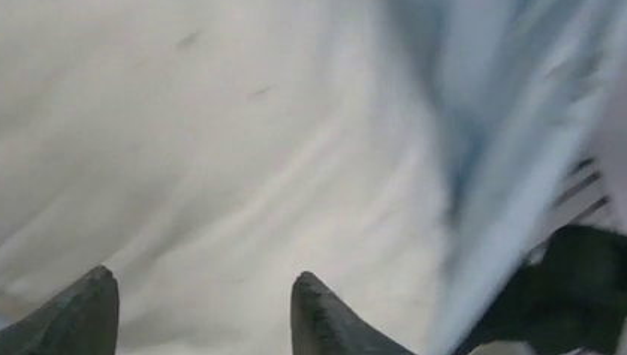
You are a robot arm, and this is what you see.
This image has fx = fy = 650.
**Tell which is farther away: the point at 319,264 or the point at 144,95.**
point at 319,264

**Figure out whether the point at 467,237 or the point at 335,178 is nearer the camera.**
point at 335,178

**Estimate the distance that separates the point at 144,95 and the point at 288,343. (in inches) Just the number.**
3.8

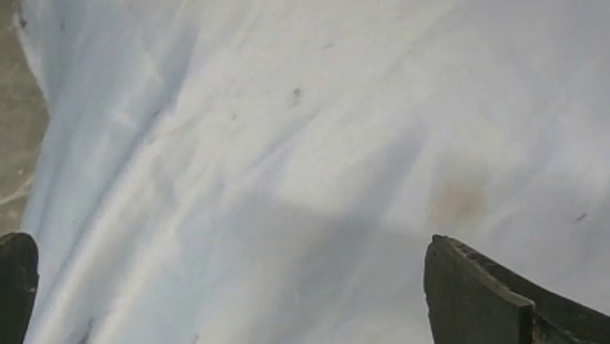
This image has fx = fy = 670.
**Tell which is farther away: the point at 417,37 or the point at 96,20.**
point at 96,20

**Figure out whether the point at 318,42 or the point at 20,170 is nearer the camera.**
point at 318,42

**Estimate the distance that separates the point at 318,42 and the point at 417,37. (in inches) Just the number.**
1.3

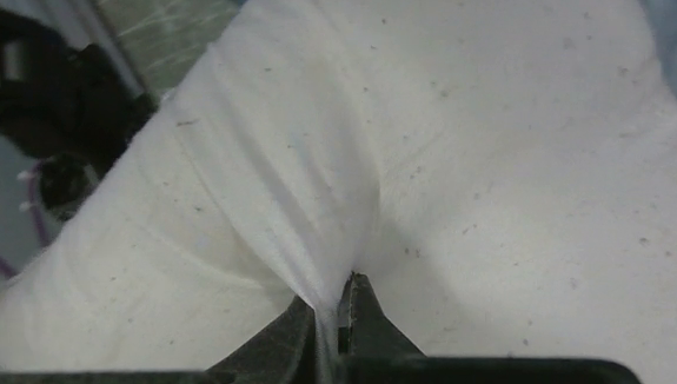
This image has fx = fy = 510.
**Tell which is farther away: the point at 366,227 or the point at 24,226.**
point at 24,226

**Figure out whether the point at 238,38 or the point at 120,146 is nearer the camera.**
point at 238,38

**Estimate the distance that separates the point at 238,38 and the point at 24,226. (in inches) Just the number.**
17.6

